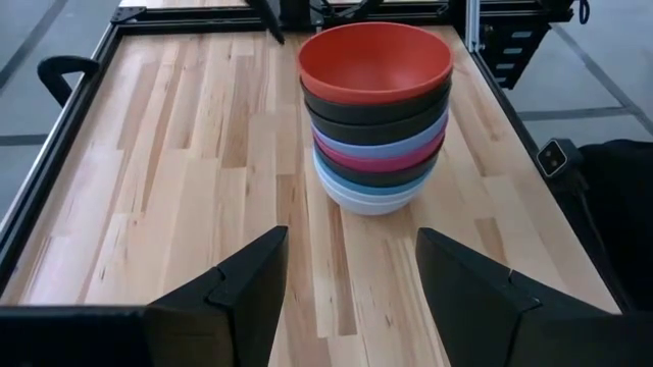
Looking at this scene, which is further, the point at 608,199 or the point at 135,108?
the point at 608,199

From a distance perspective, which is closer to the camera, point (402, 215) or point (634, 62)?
point (402, 215)

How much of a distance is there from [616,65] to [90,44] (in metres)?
3.531

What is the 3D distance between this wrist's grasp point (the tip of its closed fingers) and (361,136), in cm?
20.7

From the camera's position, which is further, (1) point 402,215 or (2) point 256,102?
(2) point 256,102

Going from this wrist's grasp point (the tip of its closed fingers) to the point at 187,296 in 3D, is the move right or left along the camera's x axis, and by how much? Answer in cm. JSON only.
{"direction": "left", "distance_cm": 3.7}

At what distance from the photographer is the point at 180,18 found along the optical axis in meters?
0.720

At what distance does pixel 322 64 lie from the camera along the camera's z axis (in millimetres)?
349

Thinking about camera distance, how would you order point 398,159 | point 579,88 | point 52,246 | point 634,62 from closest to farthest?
point 398,159
point 52,246
point 579,88
point 634,62

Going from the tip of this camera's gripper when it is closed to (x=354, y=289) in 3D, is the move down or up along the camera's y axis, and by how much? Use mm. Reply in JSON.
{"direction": "down", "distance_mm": 104}

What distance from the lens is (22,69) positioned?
6.464 ft

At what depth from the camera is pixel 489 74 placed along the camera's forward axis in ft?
2.142

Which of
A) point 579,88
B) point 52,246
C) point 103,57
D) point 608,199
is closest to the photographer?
point 52,246

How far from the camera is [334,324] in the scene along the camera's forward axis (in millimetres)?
373

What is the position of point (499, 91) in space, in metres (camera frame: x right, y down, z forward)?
(0.325, -0.181, 0.624)

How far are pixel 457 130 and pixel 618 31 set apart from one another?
298.8cm

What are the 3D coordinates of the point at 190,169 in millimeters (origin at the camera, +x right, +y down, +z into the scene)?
(-207, -25, 493)

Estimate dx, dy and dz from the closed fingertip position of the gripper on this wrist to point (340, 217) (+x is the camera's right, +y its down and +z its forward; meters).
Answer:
(0.006, 0.024, 0.343)

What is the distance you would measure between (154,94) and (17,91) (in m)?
1.964

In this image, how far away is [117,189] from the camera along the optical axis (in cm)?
46.8

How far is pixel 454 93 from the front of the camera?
2.023 ft

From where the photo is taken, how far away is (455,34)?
737 mm

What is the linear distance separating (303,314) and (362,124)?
0.741 feet

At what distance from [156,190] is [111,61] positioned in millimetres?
351

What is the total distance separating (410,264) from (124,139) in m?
0.475

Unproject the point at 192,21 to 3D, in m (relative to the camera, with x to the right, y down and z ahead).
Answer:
(-0.294, -0.355, 0.707)

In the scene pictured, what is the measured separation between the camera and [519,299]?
2.47 inches
